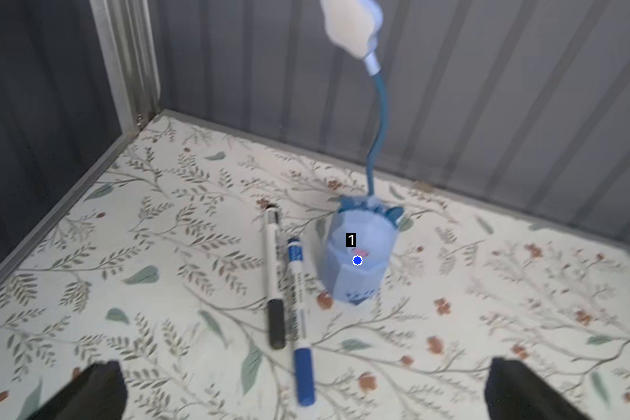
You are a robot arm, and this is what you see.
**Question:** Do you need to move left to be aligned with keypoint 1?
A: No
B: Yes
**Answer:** A

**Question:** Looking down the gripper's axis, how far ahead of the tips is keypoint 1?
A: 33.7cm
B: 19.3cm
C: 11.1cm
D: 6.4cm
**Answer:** B

